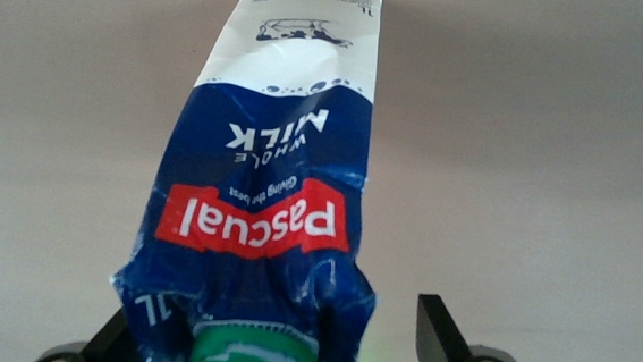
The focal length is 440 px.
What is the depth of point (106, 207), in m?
0.365
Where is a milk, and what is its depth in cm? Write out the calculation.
Pixel: (280, 176)
Opposite edges: (150, 199), (361, 203)
Size in pixels = √((361 - 150)² + (203 - 199)²) = 211 px
Actual size ≈ 5.5 cm
Distance from the camera = focal length · actual size / size in pixels = 440 · 5.5 / 211 = 11.5 cm
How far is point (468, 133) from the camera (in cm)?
28.9
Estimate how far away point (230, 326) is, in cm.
9.7
